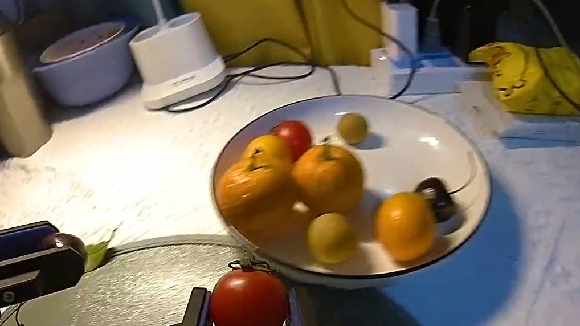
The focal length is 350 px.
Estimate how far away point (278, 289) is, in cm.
11.3
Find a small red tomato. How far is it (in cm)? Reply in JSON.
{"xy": [249, 308], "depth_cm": 10.8}
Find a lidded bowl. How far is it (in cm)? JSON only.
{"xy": [87, 66], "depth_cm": 35.1}
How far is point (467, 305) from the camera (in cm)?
15.5
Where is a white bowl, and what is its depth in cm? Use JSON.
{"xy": [440, 151], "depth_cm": 21.9}
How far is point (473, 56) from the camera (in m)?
0.265
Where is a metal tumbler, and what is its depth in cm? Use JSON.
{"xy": [2, 89], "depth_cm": 29.3}
